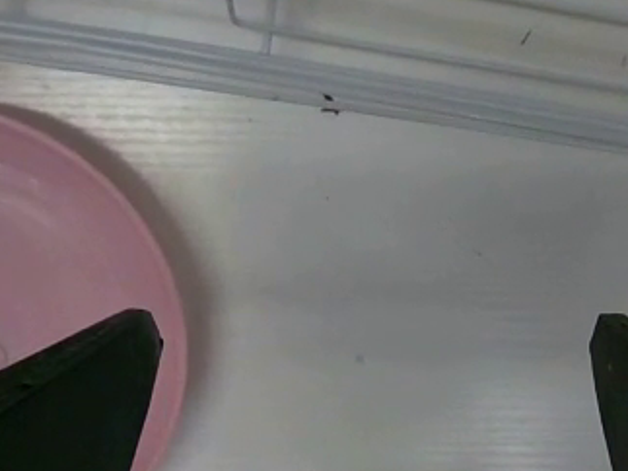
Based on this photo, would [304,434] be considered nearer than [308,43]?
No

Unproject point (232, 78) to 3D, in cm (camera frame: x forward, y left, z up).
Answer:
(32.6, 3.4, 6.6)

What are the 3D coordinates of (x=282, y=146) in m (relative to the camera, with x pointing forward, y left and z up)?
(0.331, 0.013, 0.038)

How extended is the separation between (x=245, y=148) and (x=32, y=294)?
109 millimetres

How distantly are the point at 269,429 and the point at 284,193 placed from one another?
0.108m

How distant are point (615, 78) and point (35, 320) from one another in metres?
0.273

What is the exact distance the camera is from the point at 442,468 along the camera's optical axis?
0.357 meters

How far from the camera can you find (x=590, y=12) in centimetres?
32.4

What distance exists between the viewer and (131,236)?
0.331 metres

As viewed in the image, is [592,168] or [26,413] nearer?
[26,413]

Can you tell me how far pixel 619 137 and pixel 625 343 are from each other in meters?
0.236

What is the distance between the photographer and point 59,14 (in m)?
0.321

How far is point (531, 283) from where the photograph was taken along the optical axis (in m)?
0.343

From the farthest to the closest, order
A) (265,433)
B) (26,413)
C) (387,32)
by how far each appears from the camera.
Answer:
(265,433)
(387,32)
(26,413)

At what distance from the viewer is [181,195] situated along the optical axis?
33.4 cm

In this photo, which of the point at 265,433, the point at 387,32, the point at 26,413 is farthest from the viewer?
the point at 265,433

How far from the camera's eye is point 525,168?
334 millimetres

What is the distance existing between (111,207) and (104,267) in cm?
2.6

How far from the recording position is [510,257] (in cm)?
34.1

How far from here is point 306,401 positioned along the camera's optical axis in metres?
0.350

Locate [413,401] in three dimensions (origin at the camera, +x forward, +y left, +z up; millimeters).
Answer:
(351, -46, -77)

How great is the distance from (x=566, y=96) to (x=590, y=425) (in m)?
0.157
